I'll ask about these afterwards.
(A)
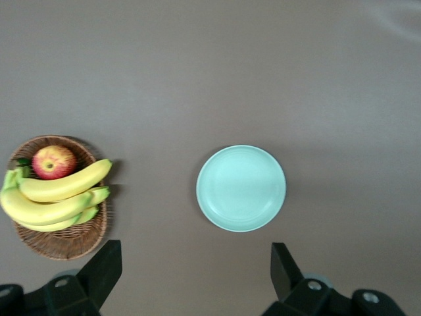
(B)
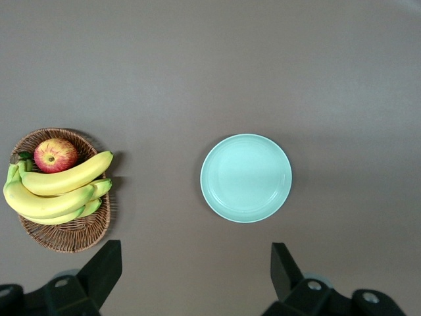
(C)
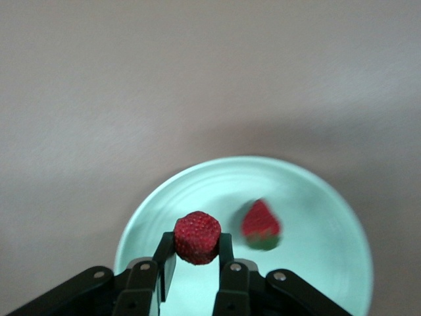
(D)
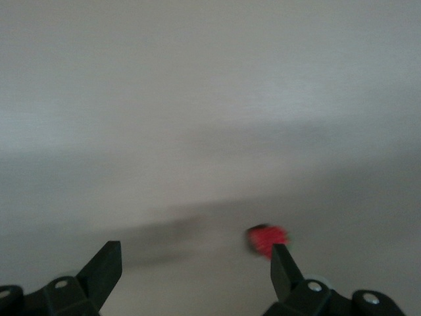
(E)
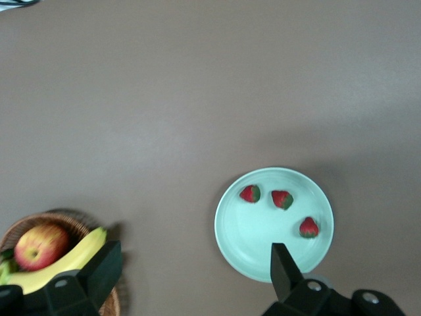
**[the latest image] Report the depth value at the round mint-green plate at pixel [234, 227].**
45.3cm

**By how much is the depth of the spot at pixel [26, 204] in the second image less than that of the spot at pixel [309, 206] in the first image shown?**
13.0cm

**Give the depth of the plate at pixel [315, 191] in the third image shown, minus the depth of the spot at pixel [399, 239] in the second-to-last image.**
-7.4cm

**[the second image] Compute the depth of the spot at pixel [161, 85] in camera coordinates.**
54.4cm

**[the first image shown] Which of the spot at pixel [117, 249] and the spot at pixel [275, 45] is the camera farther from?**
the spot at pixel [275, 45]

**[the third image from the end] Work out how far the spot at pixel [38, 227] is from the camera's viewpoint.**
22.3cm

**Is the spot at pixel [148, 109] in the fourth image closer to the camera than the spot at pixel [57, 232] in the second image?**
yes

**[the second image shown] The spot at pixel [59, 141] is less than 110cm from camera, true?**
yes

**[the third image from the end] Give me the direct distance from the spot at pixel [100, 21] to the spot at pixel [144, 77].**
5.8cm

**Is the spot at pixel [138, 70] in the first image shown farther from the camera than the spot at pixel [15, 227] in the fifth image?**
yes

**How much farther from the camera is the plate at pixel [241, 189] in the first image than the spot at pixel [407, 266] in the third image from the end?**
36.5cm

